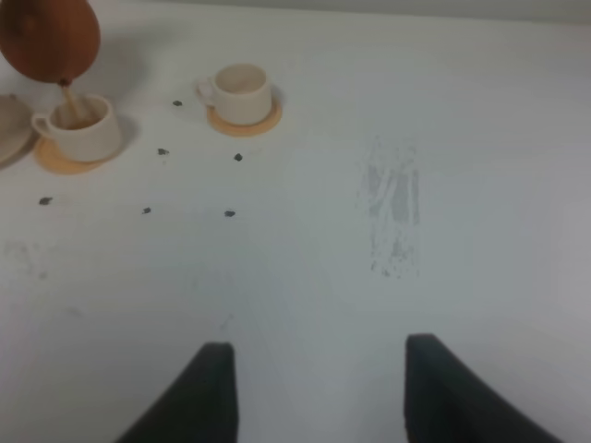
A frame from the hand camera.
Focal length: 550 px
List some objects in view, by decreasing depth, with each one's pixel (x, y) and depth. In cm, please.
1. round wooden coaster: [223, 126]; 53.6 cm
2. round wooden coaster: [47, 153]; 50.6 cm
3. white cup: [240, 94]; 50.4 cm
4. white cup: [102, 139]; 49.3 cm

